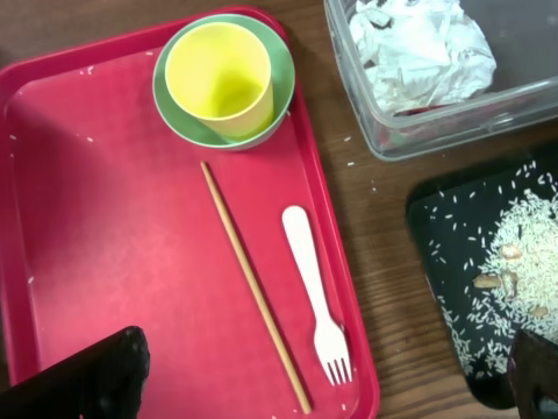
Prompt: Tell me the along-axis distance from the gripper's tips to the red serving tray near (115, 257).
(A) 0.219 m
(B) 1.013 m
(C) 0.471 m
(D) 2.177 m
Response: A

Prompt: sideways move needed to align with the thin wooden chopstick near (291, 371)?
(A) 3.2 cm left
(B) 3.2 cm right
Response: A

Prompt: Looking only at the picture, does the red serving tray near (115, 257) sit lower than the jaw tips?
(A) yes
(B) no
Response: B

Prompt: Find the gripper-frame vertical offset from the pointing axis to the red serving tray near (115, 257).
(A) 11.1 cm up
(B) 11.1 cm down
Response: B

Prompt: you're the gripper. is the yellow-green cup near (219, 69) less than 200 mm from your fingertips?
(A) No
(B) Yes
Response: A

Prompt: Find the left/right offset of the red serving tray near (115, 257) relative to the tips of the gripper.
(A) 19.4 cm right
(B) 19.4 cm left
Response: B

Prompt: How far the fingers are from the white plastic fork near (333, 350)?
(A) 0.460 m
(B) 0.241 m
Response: B

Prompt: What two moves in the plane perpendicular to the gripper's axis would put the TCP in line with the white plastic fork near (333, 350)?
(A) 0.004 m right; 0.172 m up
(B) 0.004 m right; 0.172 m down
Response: B

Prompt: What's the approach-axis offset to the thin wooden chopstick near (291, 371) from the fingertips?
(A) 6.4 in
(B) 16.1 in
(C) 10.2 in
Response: A

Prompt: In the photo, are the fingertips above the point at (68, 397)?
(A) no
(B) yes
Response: B

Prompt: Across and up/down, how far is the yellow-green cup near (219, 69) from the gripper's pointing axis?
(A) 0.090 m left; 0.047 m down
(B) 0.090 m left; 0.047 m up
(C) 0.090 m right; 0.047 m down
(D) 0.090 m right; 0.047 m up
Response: B

